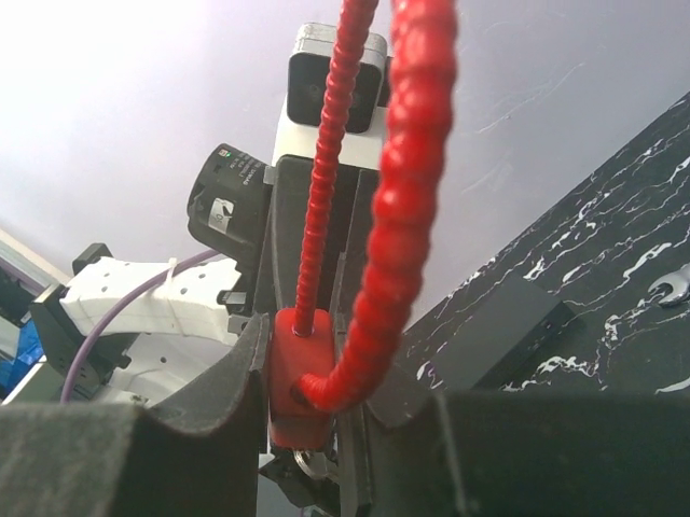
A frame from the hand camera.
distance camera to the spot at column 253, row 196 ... 29 centimetres.
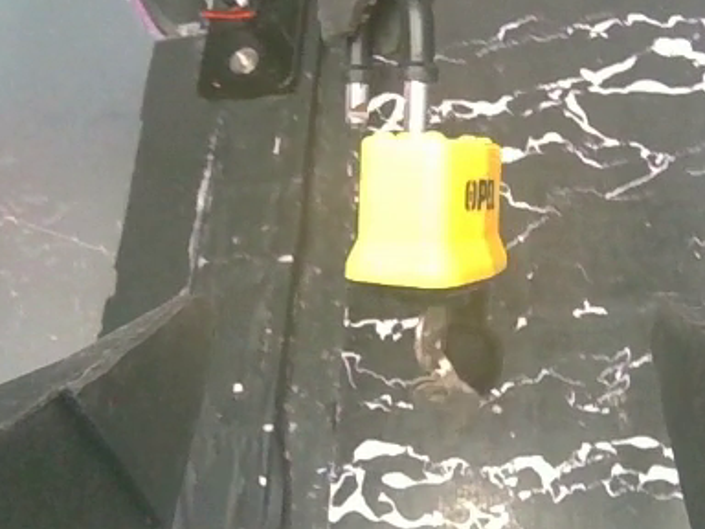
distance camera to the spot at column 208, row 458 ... 44 centimetres.
